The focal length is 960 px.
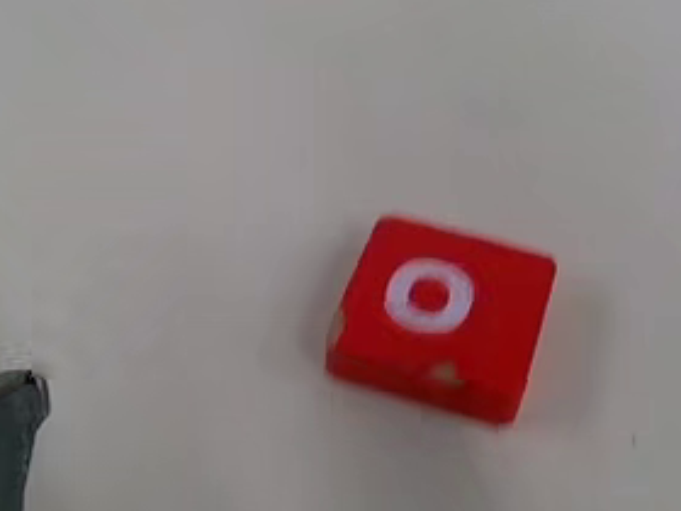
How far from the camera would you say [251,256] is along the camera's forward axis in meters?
0.182

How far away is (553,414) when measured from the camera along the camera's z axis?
154 millimetres

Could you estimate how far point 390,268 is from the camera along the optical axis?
0.162 m

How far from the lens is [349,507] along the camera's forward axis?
0.143 meters

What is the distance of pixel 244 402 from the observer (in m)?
0.158

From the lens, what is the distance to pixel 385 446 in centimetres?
15.1

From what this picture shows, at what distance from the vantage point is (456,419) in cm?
15.4

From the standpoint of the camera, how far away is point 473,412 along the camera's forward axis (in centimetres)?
15.1

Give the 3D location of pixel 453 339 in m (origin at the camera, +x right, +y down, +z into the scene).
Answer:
(0.018, 0.013, 0.153)

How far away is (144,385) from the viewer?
0.527 feet
